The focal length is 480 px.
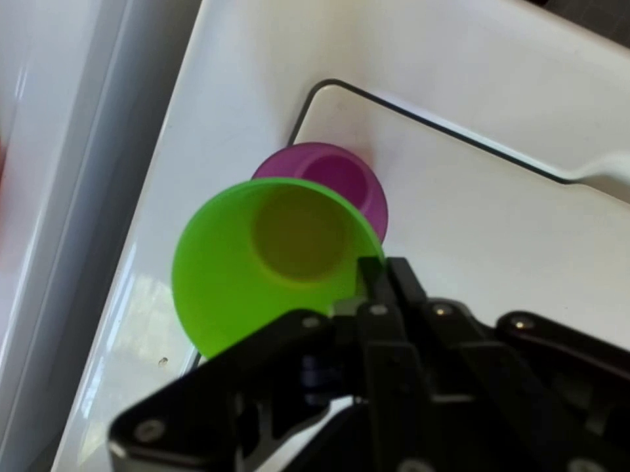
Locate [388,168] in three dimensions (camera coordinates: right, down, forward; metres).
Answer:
(0.049, -0.045, 0.327)

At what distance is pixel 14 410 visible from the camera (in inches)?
18.55

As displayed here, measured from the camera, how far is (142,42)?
380mm

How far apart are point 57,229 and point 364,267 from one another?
0.325 m

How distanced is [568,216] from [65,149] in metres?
0.355

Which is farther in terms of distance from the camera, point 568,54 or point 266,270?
point 568,54

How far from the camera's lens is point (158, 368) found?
396 millimetres

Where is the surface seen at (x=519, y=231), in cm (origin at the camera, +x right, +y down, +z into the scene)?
(13.7, -0.3, 33.0)

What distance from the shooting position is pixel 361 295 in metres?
0.150

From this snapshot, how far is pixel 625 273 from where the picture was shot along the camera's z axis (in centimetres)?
33.2

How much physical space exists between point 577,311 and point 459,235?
0.098 metres

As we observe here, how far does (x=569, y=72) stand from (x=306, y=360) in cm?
27.1

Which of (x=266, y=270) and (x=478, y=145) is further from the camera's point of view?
(x=478, y=145)

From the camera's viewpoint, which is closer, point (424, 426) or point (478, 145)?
point (424, 426)

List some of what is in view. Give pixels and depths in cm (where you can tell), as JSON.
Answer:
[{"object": "purple cup", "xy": [338, 173]}, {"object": "green cup", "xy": [263, 258], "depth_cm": 23.7}, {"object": "washing machine", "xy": [243, 65], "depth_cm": 31.2}]

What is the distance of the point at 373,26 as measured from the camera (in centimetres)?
29.9

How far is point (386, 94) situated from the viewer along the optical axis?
0.312 meters

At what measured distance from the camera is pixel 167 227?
0.352 m
